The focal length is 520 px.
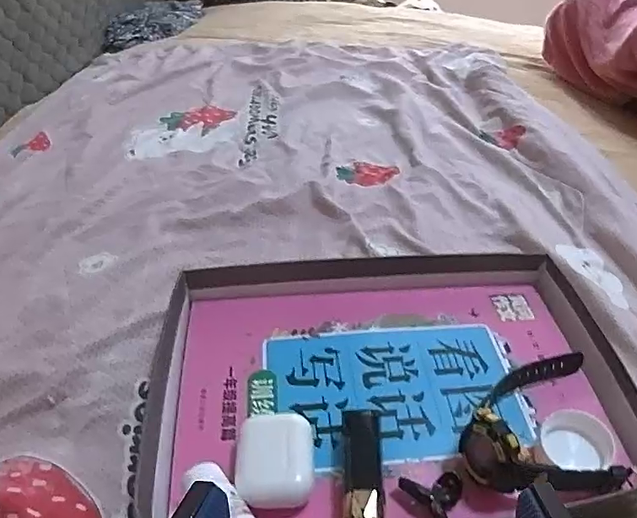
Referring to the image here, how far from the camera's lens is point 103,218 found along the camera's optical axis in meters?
0.51

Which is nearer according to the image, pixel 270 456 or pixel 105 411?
pixel 270 456

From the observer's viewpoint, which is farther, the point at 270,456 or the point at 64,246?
the point at 64,246

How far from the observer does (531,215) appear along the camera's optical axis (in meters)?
0.52

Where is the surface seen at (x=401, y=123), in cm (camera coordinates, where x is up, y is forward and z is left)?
(18.4, 67.7, -10.6)

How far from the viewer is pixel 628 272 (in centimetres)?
45.4

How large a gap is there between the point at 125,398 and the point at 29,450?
0.08 m

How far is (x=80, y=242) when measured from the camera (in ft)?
1.57

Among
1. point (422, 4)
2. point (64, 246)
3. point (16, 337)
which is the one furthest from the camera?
point (422, 4)

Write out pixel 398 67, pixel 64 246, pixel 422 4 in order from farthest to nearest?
pixel 422 4
pixel 398 67
pixel 64 246

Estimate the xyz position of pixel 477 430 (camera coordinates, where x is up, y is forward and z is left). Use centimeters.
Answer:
(-9.2, 26.1, -8.5)

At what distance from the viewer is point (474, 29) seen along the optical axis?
56.97 inches

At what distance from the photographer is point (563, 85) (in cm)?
102.3

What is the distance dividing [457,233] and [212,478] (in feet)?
1.15

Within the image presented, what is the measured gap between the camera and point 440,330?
1.239ft

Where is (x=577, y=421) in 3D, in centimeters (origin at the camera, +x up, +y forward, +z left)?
(-9.9, 28.8, -16.3)

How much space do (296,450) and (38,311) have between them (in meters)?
0.26

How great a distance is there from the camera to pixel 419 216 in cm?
51.9

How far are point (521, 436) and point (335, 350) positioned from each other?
0.14 meters

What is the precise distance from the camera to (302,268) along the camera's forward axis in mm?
406

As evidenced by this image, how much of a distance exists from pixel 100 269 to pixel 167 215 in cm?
10.0

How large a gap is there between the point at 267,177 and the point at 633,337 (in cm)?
40.2
